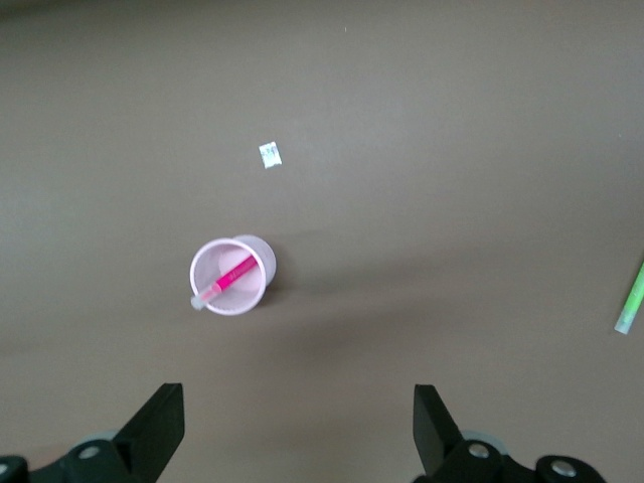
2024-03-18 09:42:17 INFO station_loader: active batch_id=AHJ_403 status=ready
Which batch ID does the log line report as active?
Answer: The active batch ID is AHJ_403.
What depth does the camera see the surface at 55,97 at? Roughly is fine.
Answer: Roughly 0.52 m.
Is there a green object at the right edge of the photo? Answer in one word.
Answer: Yes
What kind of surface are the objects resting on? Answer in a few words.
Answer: A plain grey-brown surface
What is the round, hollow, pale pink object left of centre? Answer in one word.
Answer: Cup
